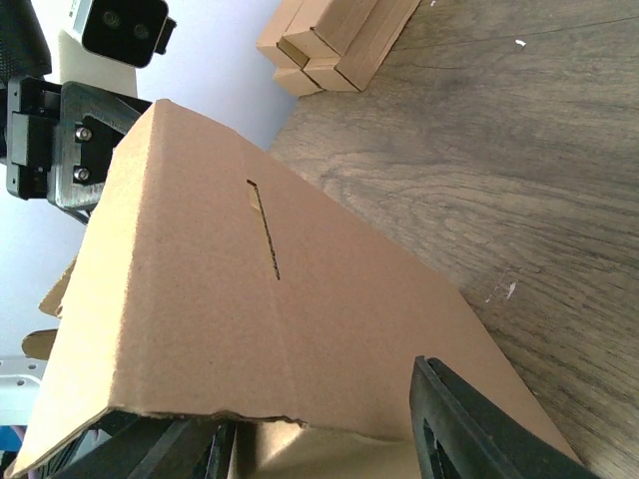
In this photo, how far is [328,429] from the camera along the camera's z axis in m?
0.09

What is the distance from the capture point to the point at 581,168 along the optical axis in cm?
26.0

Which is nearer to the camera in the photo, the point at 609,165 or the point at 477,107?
the point at 609,165

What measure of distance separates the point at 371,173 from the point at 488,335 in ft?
0.75

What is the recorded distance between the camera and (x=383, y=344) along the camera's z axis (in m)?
0.13

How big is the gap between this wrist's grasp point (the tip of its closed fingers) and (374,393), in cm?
1.9

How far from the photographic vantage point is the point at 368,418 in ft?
0.32

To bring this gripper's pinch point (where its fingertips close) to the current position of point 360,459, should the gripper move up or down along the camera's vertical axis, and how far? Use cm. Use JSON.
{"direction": "down", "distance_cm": 1.9}

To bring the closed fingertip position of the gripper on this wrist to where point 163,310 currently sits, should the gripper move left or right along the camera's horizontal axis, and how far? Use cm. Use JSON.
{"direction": "left", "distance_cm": 3.2}

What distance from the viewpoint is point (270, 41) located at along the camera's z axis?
56.5 centimetres

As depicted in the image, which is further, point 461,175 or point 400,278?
point 461,175

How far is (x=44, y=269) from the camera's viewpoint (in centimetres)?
62.4

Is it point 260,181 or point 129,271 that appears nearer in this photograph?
point 129,271

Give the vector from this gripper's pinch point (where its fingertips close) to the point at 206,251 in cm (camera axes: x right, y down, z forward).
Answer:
(-3.0, -3.1, 0.5)

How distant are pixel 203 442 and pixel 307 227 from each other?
0.10m

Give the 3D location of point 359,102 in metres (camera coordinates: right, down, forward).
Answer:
(0.056, -0.181, 0.511)

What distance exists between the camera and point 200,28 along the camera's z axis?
61.8 centimetres

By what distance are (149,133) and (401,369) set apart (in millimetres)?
113

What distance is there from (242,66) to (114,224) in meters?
0.64

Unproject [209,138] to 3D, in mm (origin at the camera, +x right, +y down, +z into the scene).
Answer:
(-42, -39, 149)

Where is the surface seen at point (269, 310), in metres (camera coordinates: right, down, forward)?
(-0.012, 0.018, 0.100)

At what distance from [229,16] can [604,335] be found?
0.66 m

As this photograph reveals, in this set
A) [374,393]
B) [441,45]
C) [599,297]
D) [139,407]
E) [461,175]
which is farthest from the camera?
[441,45]

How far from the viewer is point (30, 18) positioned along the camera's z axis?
9.62 inches

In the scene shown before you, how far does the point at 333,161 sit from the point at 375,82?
0.387 feet

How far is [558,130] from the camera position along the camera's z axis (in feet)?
0.93

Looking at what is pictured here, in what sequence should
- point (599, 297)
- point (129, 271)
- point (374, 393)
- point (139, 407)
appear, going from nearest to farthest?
1. point (139, 407)
2. point (129, 271)
3. point (374, 393)
4. point (599, 297)
